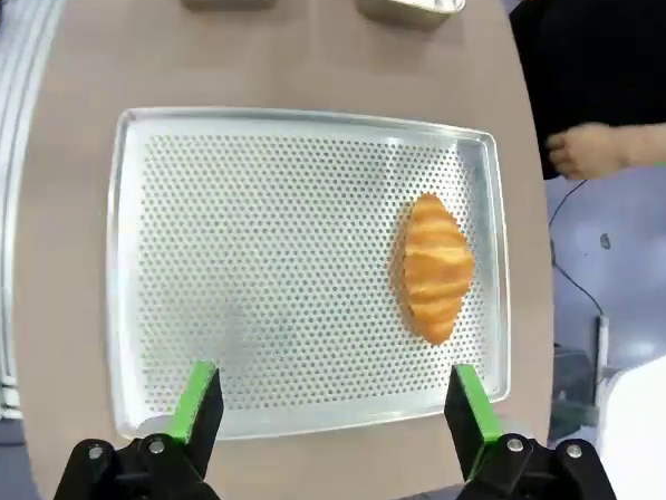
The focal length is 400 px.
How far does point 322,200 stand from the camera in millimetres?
385

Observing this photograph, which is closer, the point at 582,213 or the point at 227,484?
the point at 227,484

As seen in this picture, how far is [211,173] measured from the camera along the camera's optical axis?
362 millimetres

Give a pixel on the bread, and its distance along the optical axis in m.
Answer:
(433,269), 0.357 m

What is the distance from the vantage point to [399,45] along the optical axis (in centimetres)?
43.4

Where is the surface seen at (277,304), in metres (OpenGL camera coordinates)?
(-0.051, -0.049, -0.362)

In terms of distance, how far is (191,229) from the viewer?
351 millimetres

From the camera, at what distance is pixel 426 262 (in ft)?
1.178

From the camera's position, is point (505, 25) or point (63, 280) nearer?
point (63, 280)

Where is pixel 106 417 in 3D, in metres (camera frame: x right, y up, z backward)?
(-0.211, -0.155, -0.311)

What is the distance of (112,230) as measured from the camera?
32.6 cm

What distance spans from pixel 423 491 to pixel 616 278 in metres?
1.813

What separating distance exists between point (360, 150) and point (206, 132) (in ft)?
0.506

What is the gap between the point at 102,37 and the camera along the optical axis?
1.143ft

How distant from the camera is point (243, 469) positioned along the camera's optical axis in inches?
13.28

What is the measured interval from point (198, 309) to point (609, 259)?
6.408 feet

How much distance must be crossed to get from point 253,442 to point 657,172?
8.652 ft
